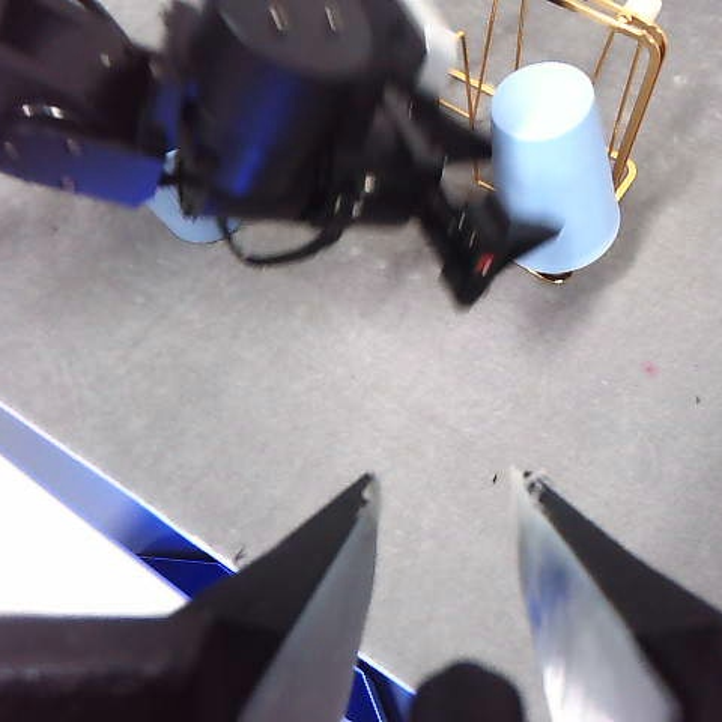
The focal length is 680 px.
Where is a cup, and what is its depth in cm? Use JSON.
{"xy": [558, 158], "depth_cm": 36.6}
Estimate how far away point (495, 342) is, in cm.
47.0
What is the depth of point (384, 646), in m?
0.393
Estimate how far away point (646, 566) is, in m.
0.093
